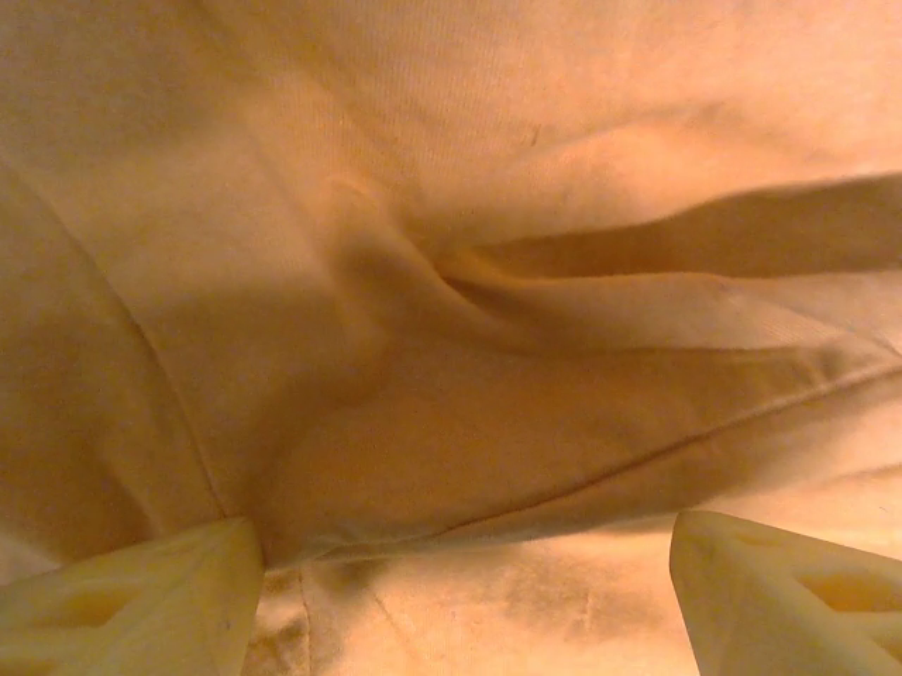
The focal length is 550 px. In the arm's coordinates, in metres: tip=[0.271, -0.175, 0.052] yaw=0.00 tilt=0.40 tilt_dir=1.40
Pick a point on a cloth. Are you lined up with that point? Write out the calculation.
Cloth: pixel (455, 292)
Spot straight below the gripper: (465, 535)
Offset right in the image ≈ -0.001 m
Offset up in the image ≈ 0.042 m
Image right, in the arm's axes = (cos(yaw), sin(yaw)) = (cos(0.00), sin(0.00)) = (1.000, 0.000)
Image up, in the arm's axes = (-sin(yaw), cos(yaw)) = (0.000, 1.000)
Move = offset right × image right + offset up × image up = -0.001 × (1.000, 0.000) + 0.042 × (0.000, 1.000) = (-0.001, 0.042) m
New position = tip + move = (0.271, -0.175) + (-0.001, 0.042) = (0.270, -0.133) m
Distance to move = √((-0.001)² + 0.042²) = 0.042 m
Lined up (within 0.02 m)? 0.042 ≥ 0.02, so no
